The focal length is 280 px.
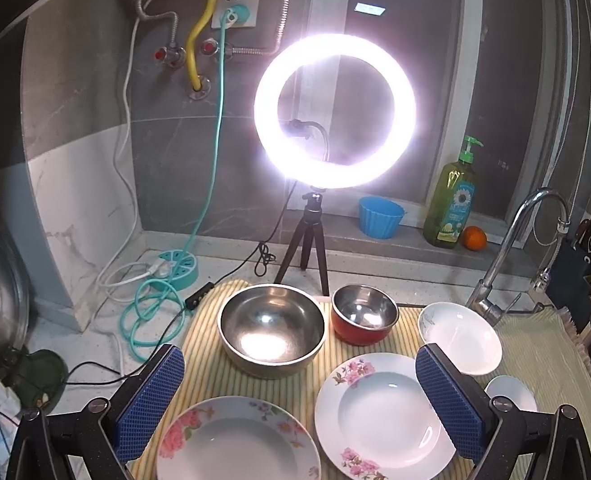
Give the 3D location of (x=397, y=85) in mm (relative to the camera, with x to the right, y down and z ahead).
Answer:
(159, -249, 368)

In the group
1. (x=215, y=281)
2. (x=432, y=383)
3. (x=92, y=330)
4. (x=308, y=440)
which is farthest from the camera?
(x=215, y=281)

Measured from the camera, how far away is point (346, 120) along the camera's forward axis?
1.967 ft

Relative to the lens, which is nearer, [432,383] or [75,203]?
[432,383]

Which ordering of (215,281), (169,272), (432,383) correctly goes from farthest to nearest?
1. (215,281)
2. (169,272)
3. (432,383)

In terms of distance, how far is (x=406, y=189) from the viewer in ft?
2.25

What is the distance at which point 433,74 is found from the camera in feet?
1.74

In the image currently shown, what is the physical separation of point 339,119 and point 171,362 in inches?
24.55

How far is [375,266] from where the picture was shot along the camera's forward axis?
2.051 feet

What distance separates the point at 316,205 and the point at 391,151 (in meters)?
0.16

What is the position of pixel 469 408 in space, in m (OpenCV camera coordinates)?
(0.051, 0.048, 0.058)

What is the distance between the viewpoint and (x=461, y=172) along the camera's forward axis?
530 millimetres

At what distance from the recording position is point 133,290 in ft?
1.65

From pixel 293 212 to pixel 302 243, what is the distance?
14.5 centimetres

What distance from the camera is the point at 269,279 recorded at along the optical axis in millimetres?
591

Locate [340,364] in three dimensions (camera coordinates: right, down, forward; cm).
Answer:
(6.6, 18.2, 37.1)

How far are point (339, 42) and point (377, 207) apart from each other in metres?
0.42

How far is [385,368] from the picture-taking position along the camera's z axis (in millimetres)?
345

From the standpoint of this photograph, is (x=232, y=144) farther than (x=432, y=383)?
Yes

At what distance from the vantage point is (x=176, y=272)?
0.53m

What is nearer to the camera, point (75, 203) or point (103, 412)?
point (103, 412)

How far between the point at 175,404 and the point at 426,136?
2.483 feet

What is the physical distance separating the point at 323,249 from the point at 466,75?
0.57 meters
